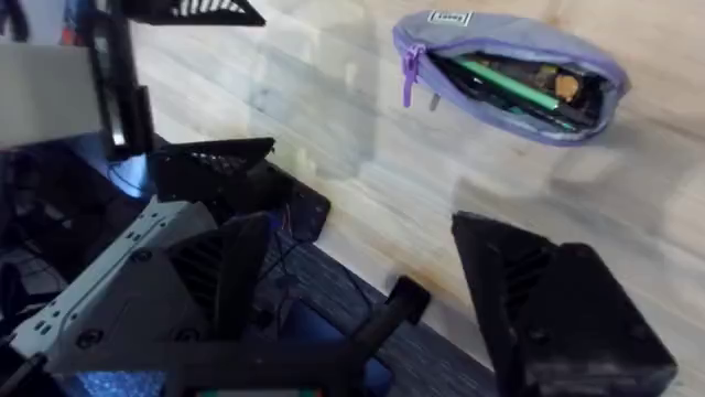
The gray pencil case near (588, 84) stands 9.9cm high.
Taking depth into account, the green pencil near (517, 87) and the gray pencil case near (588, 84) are 6.1cm apart.
